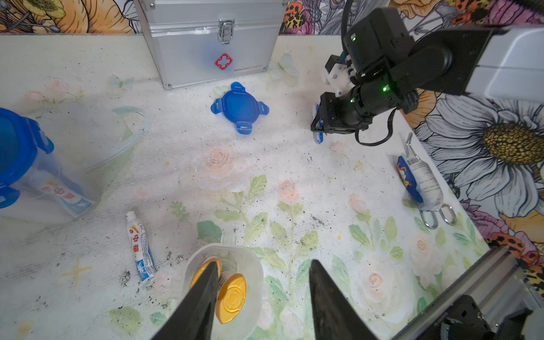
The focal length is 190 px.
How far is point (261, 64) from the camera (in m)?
0.471
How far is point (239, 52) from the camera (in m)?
0.407
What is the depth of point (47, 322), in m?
0.230
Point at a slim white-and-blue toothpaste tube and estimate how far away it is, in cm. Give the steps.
Pixel: (135, 225)
Edge pixels: (131, 211), (149, 282)
Apparent size = √((149 - 131)² + (282 - 211)²) = 73 px
Physical size ≈ 9.9 cm
Depth = focal length · physical size / apparent size = 190 · 9.9 / 73 = 25.8 cm
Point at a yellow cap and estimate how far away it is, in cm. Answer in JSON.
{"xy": [231, 299], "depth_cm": 18.5}
